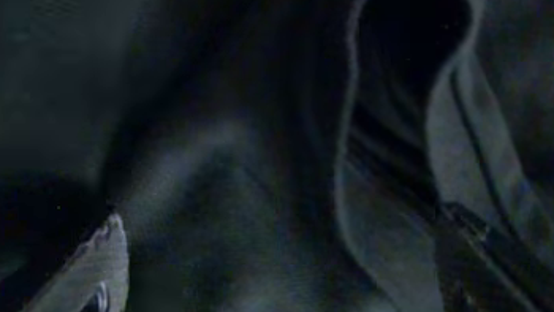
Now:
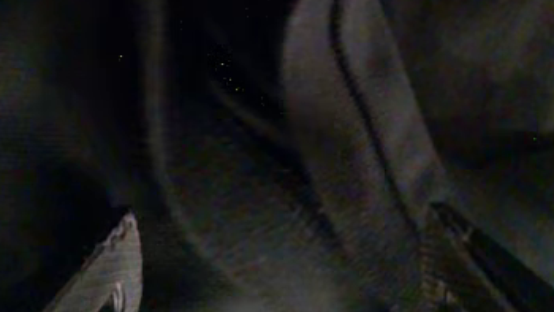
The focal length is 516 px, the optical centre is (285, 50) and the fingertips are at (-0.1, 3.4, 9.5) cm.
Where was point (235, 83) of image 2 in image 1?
[360, 116]
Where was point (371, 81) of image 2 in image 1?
[476, 113]
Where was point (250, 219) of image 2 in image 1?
[392, 231]
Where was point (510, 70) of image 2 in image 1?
[553, 97]
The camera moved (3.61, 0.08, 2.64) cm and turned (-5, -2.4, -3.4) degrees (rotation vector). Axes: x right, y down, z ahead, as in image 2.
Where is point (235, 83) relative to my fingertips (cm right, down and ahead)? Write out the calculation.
Match in image 1: (360, 116)
Lens distortion: small
Without the rotation = (360, 116) rotated by (5, 2.4, 3.4) degrees = (379, 76)
Shift in x = 379 − 235 = 144 px
Pixels from centre = 379 − 285 = 94 px
Depth = (focal length × move right − pixels from centre × move ahead) ÷ shift = (516 × 3.61 − 94 × 2.64) ÷ 144 = (1862.76 − 248.16) ÷ 144 = 1614.6 ÷ 144 = 11.2 cm
Right of the camera = (x − centre x) × depth ÷ focal length = (235 − 285) × 11.2 ÷ 516 = -1.1 cm
Down from the camera = (y − centre y) × depth ÷ focal length = (83 − 50) × 11.2 ÷ 516 = 0.7 cm
From the fingertips = (right, down, depth) − fingertips = (-1.1, 0.7, 11.2) − (-0.1, 3.4, 9.5) = (-1.0, -2.7, 1.7) cm
Is that point where the fingertips would close? no
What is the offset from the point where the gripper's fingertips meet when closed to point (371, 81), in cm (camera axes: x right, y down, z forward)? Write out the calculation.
Match in image 1: (476, 113)
Lens distortion: small
Without the rotation = (476, 113) rotated by (5, 2.4, 3.4) degrees = (497, 80)
Shift in x = 497 − 371 = 126 px
Pixels from centre = 497 − 285 = 212 px
Depth = (focal length × move right − pixels from centre × move ahead) ÷ shift = (516 × 3.61 − 212 × 2.64) ÷ 126 = (1862.76 − 559.68) ÷ 126 = 1303.08 ÷ 126 = 10.3 cm
Right of the camera = (x − centre x) × depth ÷ focal length = (371 − 285) × 10.3 ÷ 516 = 1.7 cm
Down from the camera = (y − centre y) × depth ÷ focal length = (81 − 50) × 10.3 ÷ 516 = 0.6 cm
From the fingertips = (right, down, depth) − fingertips = (1.7, 0.6, 10.3) − (-0.1, 3.4, 9.5) = (1.8, -2.8, 0.8) cm
Is that point where the fingertips would close? no
